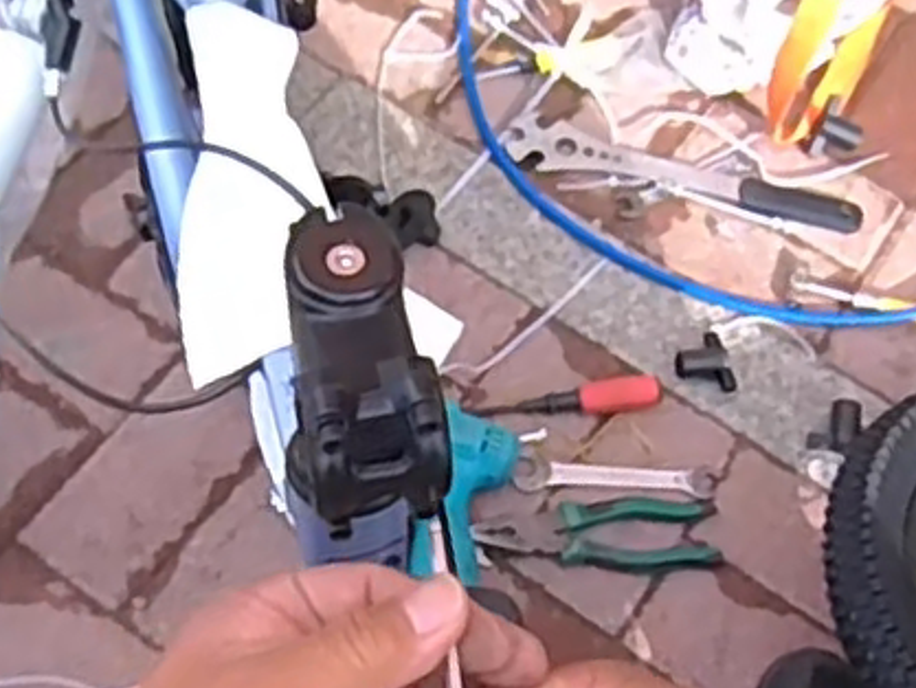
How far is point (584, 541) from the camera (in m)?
0.92
